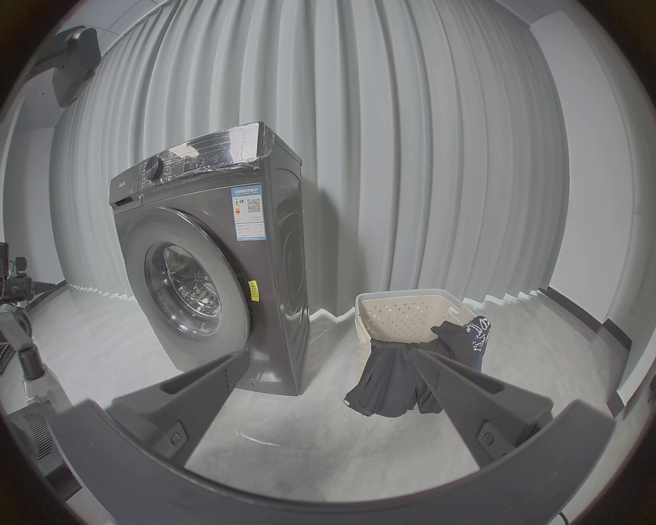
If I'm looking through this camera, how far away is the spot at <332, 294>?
Approximately 101.6 cm.
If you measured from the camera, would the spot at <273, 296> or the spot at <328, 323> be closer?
The spot at <273, 296>.
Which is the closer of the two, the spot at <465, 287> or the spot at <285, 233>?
The spot at <285, 233>.
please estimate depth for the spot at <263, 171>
Approximately 31.0 cm.
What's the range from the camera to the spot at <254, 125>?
Approximately 27.6 cm.
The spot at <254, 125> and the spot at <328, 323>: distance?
Approximately 96.0 cm.
